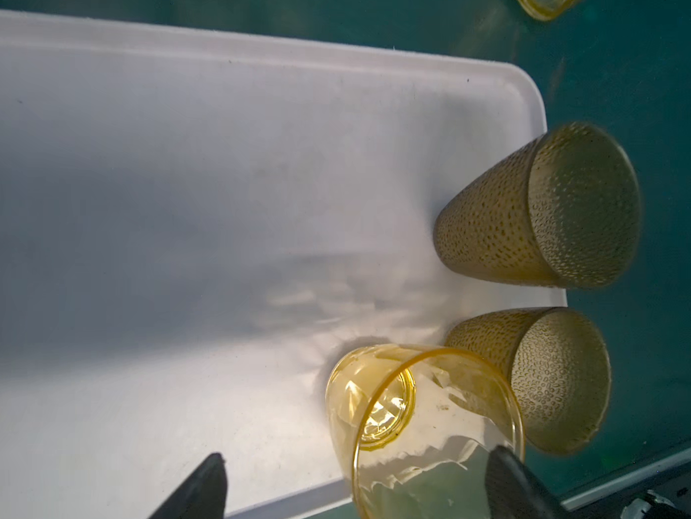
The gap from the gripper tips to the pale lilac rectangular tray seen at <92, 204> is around 18.2 centimeters.
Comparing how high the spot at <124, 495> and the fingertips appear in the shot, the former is lower.
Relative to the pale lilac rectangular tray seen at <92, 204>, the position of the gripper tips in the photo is lower.
